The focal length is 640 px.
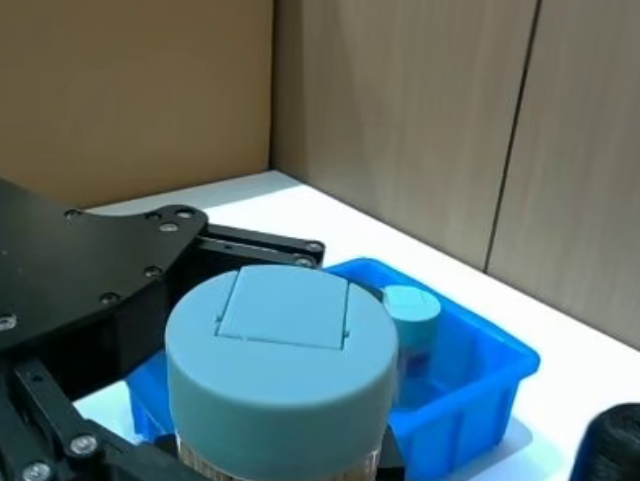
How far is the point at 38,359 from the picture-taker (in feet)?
0.453

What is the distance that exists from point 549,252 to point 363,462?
556mm

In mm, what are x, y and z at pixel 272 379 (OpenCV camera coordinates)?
(-9, 25, 113)

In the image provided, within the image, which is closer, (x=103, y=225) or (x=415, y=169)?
(x=103, y=225)

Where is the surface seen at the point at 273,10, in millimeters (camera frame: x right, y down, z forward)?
(-63, -307, 856)

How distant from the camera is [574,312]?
63.0 centimetres

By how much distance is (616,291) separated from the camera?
59.3cm

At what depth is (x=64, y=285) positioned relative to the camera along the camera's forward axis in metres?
0.157

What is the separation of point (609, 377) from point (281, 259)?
17.45 inches

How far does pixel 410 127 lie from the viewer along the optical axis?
2.413ft

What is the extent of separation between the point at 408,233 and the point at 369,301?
64.6 centimetres

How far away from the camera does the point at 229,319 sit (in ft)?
0.417

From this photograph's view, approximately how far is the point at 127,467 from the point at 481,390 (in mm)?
313

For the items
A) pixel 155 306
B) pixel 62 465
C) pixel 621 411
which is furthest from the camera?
pixel 621 411

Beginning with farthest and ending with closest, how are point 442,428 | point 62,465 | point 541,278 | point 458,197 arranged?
point 458,197, point 541,278, point 442,428, point 62,465

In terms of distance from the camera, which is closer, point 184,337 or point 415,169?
point 184,337

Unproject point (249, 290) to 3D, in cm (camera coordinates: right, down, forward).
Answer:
(-1.5, 1.1, 13.7)

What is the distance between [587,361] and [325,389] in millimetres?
514

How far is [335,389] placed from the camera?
11.3cm

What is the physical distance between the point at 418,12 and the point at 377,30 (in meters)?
0.062

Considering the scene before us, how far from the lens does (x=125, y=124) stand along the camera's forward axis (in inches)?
30.25

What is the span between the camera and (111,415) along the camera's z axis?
45.3 cm

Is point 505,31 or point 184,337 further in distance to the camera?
point 505,31
